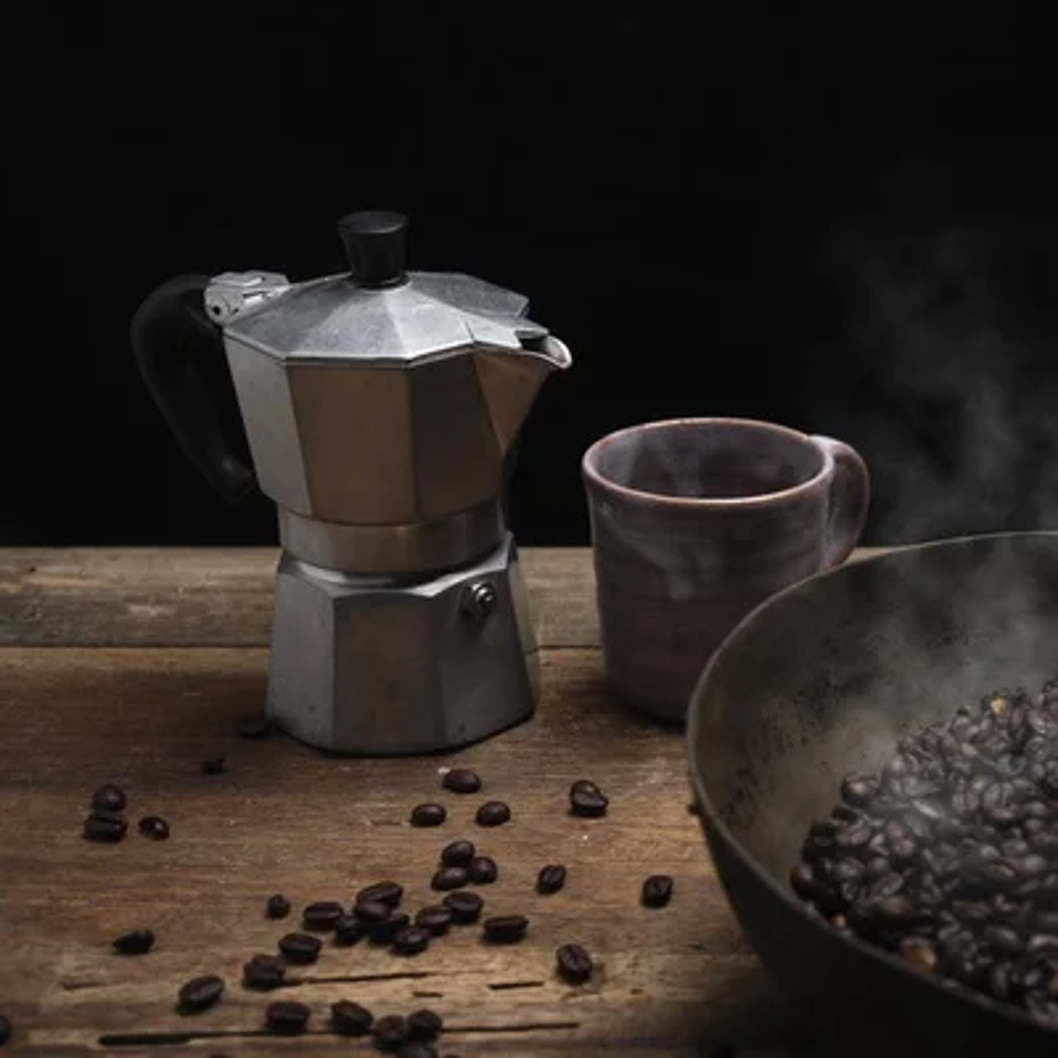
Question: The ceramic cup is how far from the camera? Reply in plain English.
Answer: 909 mm, roughly.

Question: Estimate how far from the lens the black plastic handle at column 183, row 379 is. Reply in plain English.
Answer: The camera is 922 mm from the black plastic handle at column 183, row 379.

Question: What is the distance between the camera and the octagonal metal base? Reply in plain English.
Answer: The depth is 909 mm.

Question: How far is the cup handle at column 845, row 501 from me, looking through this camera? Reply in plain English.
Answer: 965 mm, roughly.

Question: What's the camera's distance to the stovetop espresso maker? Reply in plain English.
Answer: Close to 889 mm.

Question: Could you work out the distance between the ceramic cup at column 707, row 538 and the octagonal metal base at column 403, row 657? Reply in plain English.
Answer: The distance is about 97 mm.

